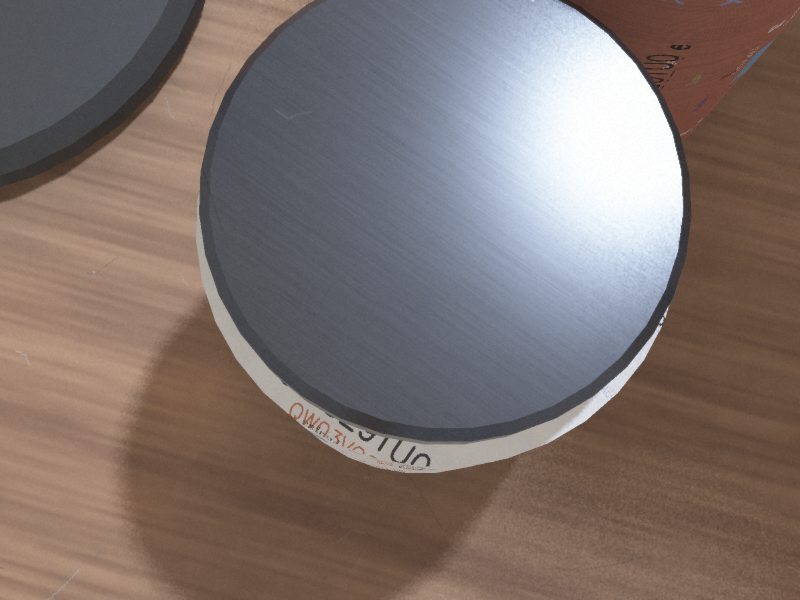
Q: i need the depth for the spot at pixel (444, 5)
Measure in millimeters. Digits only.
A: 176
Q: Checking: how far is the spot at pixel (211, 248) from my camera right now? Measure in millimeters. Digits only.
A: 168
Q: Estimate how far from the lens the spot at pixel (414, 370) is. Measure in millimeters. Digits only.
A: 165
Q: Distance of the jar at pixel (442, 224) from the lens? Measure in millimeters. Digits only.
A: 169
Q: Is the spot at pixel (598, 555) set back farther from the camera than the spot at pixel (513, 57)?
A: Yes
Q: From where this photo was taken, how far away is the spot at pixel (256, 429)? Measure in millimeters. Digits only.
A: 277
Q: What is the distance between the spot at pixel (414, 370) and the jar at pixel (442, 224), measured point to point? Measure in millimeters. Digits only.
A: 24
